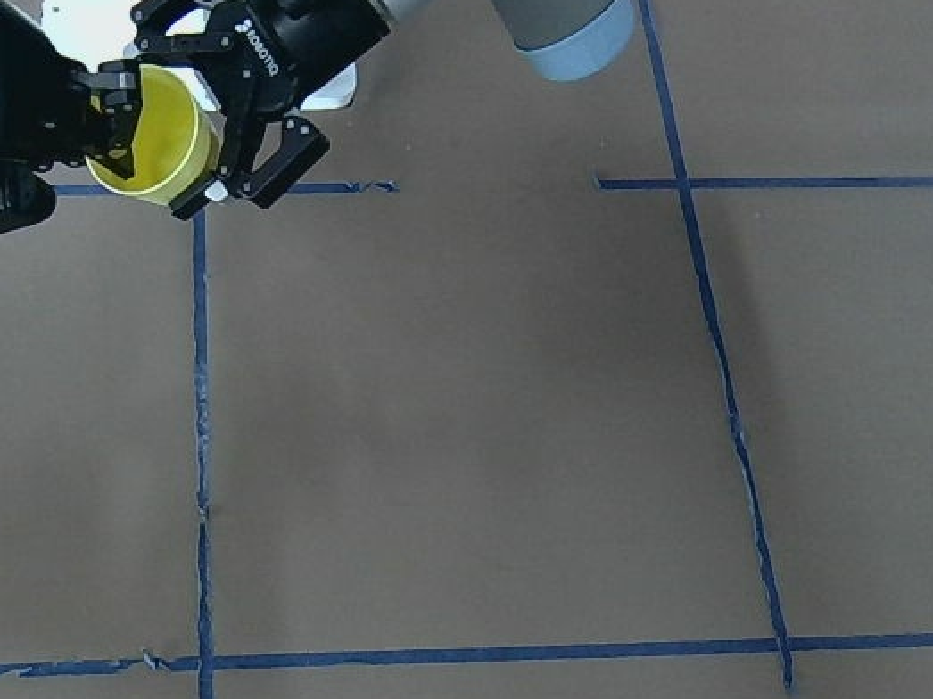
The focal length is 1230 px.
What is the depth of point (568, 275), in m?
0.978
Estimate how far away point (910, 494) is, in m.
0.913
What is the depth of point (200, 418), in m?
0.918
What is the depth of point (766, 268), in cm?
99.1
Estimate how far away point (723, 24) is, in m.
1.098
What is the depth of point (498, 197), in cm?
100.8
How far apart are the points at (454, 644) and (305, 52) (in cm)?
39.5
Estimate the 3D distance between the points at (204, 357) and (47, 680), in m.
0.271
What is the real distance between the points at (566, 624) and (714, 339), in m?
0.277
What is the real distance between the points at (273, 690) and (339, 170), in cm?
44.7
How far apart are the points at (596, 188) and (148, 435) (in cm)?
43.1
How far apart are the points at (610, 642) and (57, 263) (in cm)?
50.7
